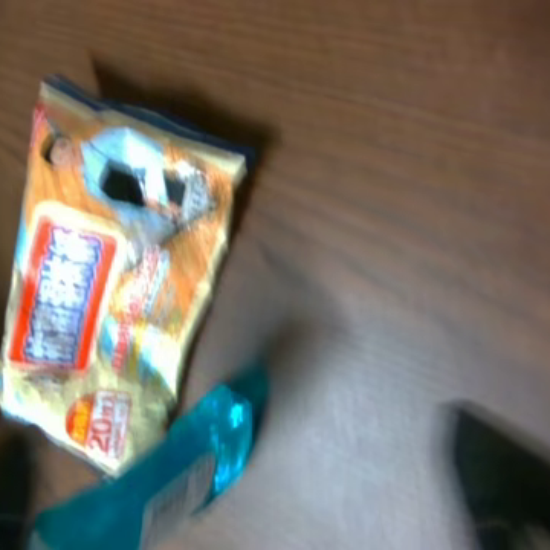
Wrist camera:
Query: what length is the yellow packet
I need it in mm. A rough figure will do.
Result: 187 millimeters
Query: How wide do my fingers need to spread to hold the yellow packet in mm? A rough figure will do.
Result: 102 millimeters
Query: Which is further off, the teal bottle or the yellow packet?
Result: The yellow packet
